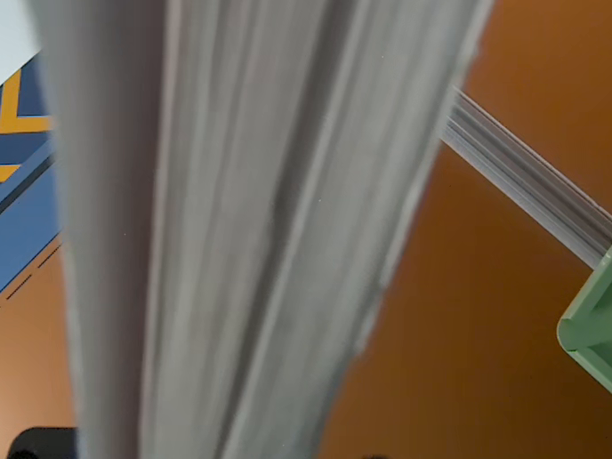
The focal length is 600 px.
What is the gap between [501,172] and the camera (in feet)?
2.432

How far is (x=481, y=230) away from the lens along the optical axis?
73.6 centimetres

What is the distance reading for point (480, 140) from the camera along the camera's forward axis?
73.8cm

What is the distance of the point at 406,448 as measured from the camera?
67.2cm

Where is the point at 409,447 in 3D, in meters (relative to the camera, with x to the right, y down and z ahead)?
(0.103, 0.208, 0.673)

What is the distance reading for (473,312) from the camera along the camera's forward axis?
0.712 metres

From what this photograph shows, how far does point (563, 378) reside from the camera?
0.709m

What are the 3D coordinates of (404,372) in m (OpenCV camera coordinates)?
(0.102, 0.140, 0.688)

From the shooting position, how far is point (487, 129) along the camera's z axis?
29.02 inches

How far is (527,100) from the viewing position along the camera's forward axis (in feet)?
2.203

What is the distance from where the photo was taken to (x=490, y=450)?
0.683 metres
